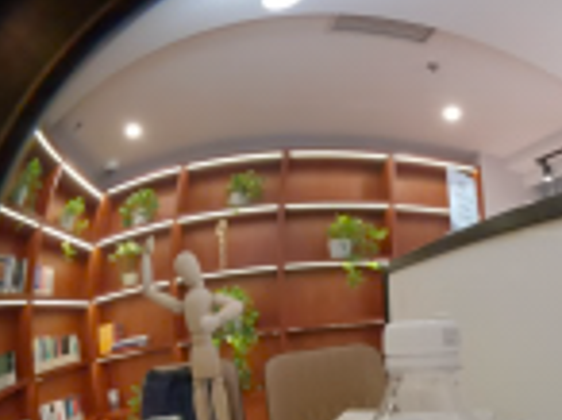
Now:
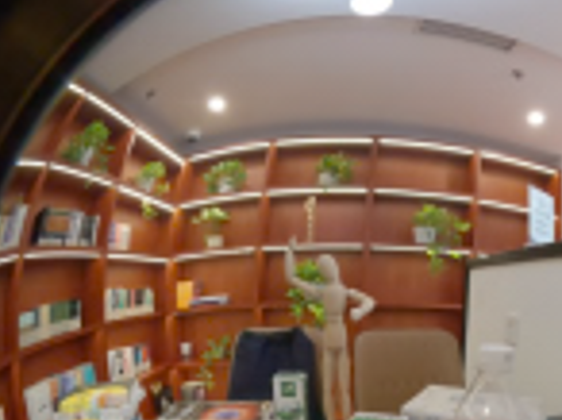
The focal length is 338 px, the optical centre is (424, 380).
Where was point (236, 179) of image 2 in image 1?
[149, 209]
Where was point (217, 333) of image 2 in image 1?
[139, 377]
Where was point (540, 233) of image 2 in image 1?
[464, 218]
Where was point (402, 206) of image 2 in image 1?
[315, 220]
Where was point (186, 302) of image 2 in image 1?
[109, 346]
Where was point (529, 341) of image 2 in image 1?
[463, 342]
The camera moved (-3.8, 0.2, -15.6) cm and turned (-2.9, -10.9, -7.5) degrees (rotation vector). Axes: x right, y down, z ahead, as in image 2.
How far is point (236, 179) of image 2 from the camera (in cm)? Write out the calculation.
In image 1: (149, 209)
Lens distortion: too large to triangulate
Estimated depth ≈ 190.1 cm
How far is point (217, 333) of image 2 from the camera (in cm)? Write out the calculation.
In image 1: (139, 377)
Lens distortion: too large to triangulate
Estimated depth ≈ 237.9 cm
